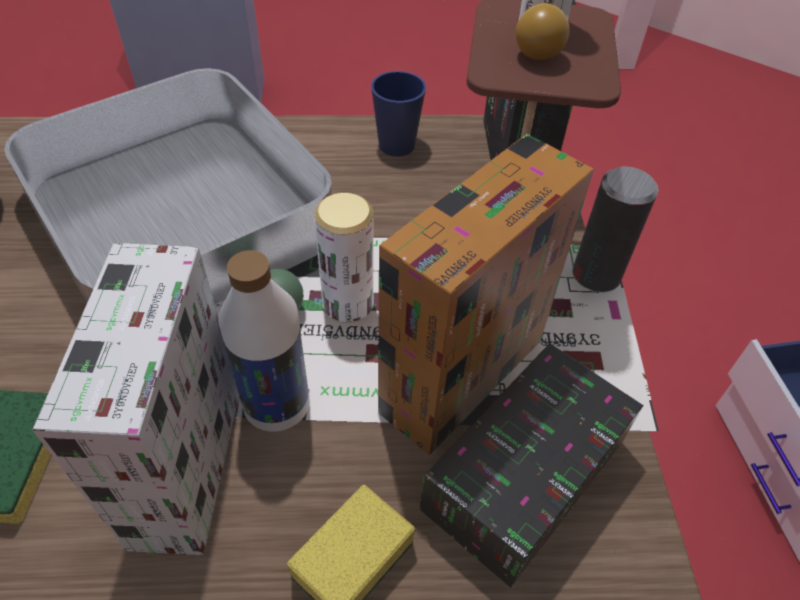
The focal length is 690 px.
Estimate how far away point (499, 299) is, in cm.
52.0
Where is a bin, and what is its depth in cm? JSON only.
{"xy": [171, 177], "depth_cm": 83.2}
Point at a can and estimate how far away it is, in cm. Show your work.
Position in the image: (614, 228)
Edges: (587, 288), (636, 169)
Span in the image = sqrt((636 - 587)**2 + (288 - 169)**2) = 129 px
Physical span ~ 13.6 cm
Distance from the camera = focal length * physical span / span in the image = 690 * 13.6 / 129 = 72.7 cm
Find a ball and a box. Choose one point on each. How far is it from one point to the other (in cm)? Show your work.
Ball: pixel (542, 31), depth ~ 53.9 cm
Box: pixel (527, 461), depth ~ 53.7 cm
Difference across the image ~ 33.7 cm
Depth difference = 53.9 - 53.7 = 0.2 cm
Straight-line distance = sqrt(difference across the image**2 + depth difference**2) = sqrt(33.7**2 + 0.2**2) = 33.7 cm
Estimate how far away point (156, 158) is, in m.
0.854
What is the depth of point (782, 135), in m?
2.394
